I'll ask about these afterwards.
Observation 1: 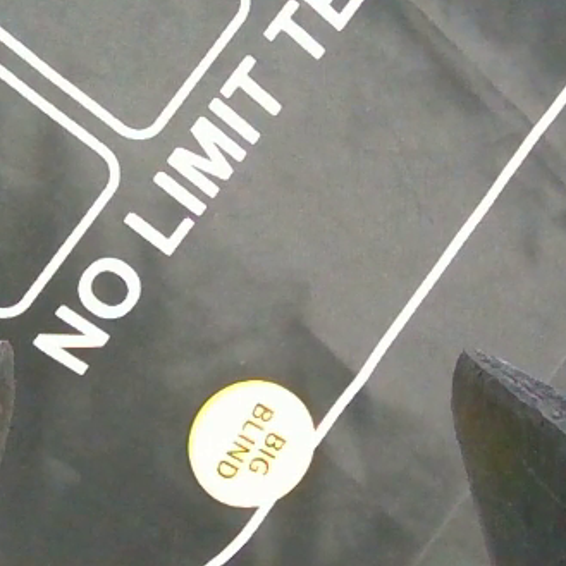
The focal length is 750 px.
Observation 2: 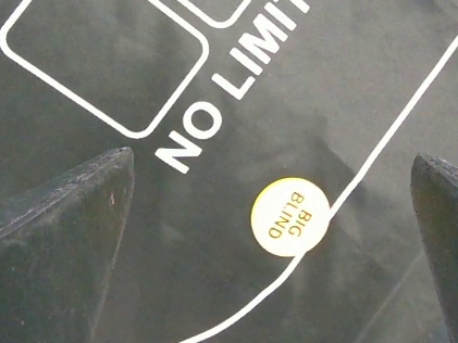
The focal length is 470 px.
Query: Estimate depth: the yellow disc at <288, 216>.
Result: 0.298 meters
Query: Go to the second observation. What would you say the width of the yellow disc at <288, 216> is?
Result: 0.051 meters
